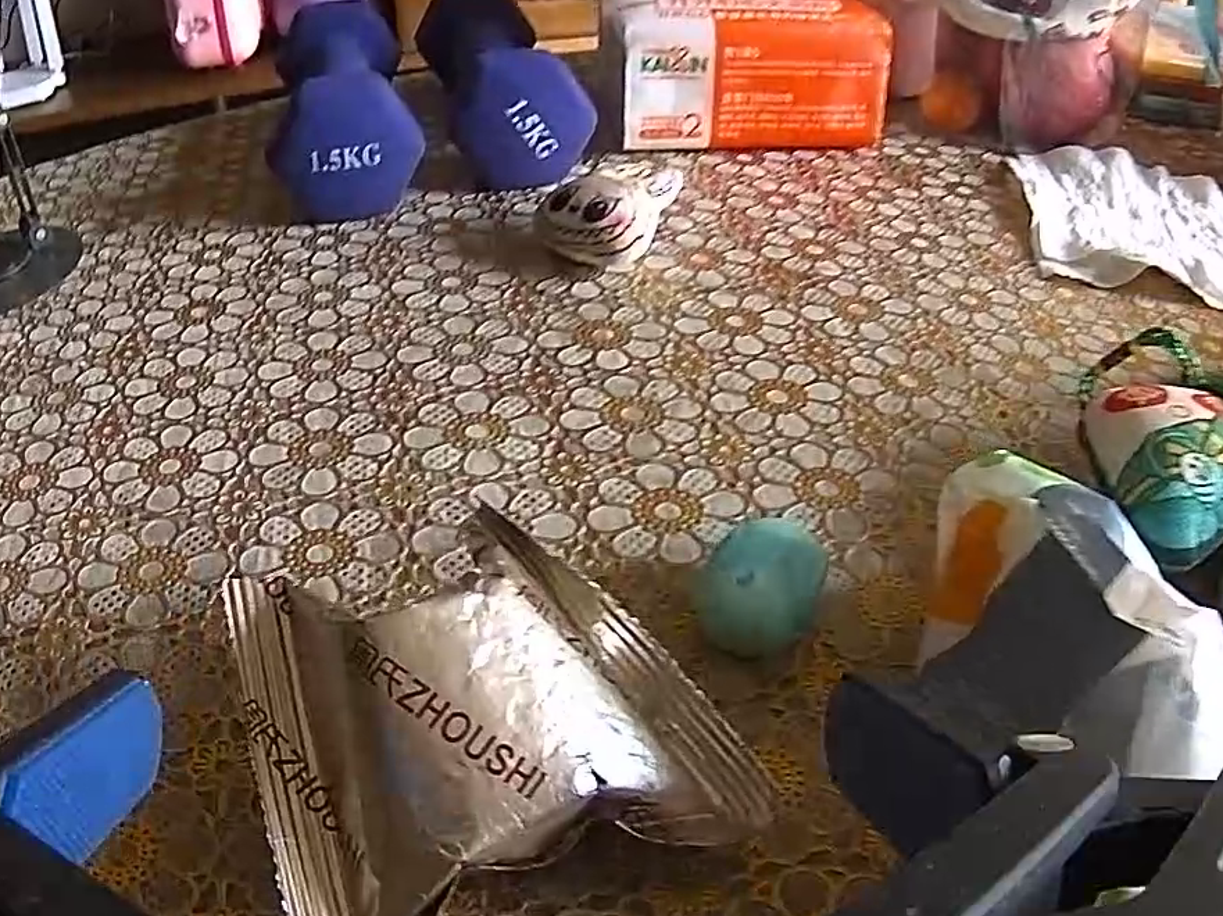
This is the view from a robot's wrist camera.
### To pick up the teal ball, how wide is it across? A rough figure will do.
roughly 0.03 meters

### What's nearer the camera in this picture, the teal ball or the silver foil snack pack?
the silver foil snack pack

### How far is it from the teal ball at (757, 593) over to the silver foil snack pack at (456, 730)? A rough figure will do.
roughly 0.09 meters

